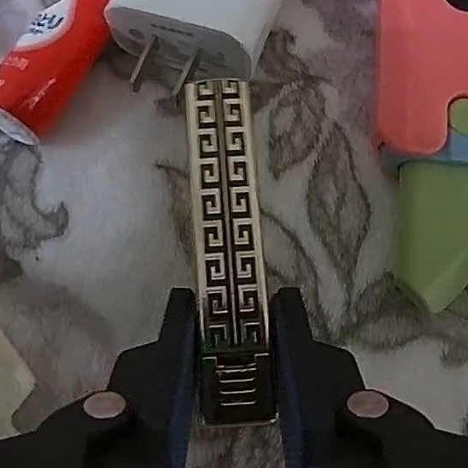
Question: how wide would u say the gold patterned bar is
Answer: 1.4 centimeters

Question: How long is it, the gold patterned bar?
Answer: 7.8 centimeters

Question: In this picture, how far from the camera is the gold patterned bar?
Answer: 11.1 centimeters

